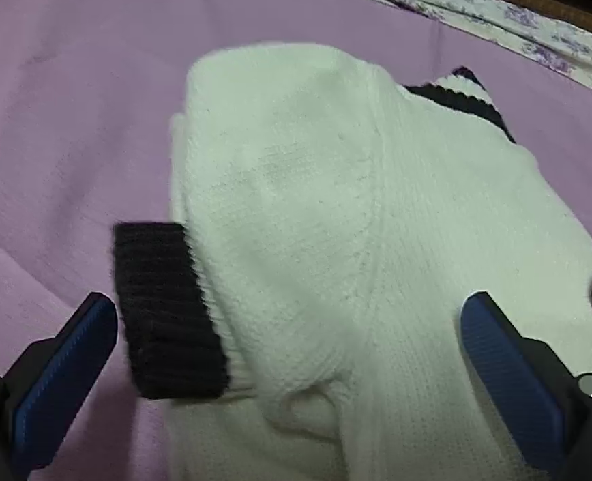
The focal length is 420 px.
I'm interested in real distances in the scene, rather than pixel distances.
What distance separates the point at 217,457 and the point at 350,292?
62 millimetres

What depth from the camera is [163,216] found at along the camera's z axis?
17.0 cm

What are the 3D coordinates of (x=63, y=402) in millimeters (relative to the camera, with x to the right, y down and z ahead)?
(-50, 38, 78)

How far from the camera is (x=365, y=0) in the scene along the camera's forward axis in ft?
1.14

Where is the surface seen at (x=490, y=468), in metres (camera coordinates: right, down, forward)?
(0.052, 0.064, 0.094)

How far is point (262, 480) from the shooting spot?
4.18 inches

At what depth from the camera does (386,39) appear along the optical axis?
31.2cm

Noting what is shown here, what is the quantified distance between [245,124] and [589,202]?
0.753 feet

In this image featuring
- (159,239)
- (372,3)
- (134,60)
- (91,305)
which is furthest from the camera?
(372,3)

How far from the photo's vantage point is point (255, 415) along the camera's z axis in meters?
0.11

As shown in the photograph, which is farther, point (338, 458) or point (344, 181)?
point (344, 181)

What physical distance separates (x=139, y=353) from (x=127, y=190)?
9.5cm

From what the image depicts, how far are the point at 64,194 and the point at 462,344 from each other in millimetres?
167

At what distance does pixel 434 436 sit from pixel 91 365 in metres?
0.09

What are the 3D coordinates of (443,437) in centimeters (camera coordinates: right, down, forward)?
(4.0, 5.5, 10.1)

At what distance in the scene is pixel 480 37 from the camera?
0.34 meters

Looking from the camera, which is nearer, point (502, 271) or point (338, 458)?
point (338, 458)

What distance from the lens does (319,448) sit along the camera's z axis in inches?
4.31

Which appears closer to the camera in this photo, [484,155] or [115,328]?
[115,328]

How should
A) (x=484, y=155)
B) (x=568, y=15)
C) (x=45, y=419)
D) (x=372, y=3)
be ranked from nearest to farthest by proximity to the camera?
(x=45, y=419) → (x=484, y=155) → (x=372, y=3) → (x=568, y=15)

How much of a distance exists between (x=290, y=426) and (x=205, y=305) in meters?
0.04

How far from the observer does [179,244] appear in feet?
0.42

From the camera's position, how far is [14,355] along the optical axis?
11.9 cm
